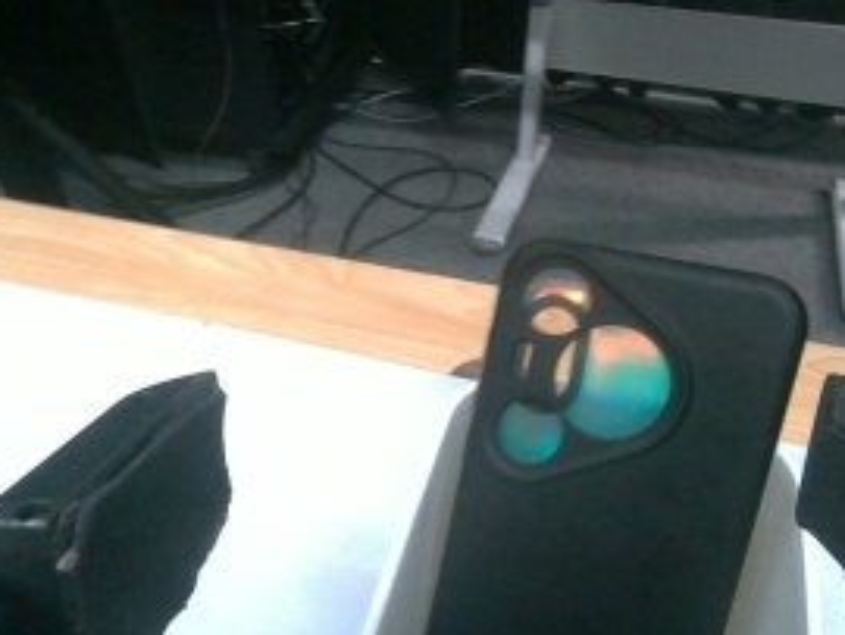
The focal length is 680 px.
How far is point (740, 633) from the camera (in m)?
0.182
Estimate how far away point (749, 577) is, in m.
0.187
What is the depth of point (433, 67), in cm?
163.1
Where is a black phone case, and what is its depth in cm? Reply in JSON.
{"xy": [646, 348], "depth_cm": 17.4}
